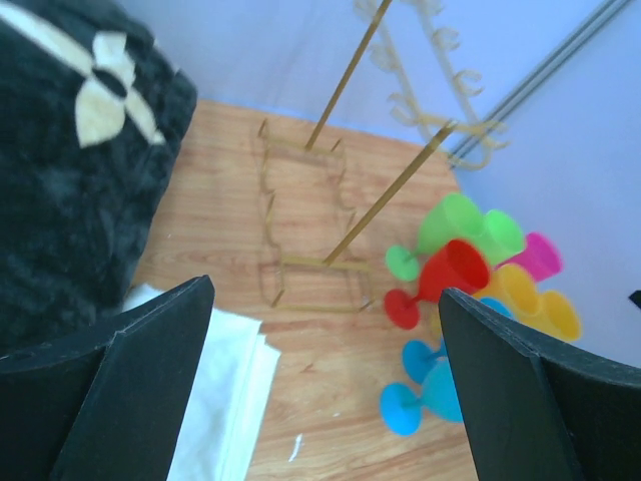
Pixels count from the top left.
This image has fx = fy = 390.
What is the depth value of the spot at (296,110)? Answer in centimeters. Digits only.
79.7

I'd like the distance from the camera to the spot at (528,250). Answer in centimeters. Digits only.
65.9

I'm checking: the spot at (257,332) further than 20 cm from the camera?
yep

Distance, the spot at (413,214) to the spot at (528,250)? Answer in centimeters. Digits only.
24.0

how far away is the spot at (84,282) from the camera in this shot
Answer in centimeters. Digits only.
30.8

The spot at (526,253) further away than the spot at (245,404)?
yep

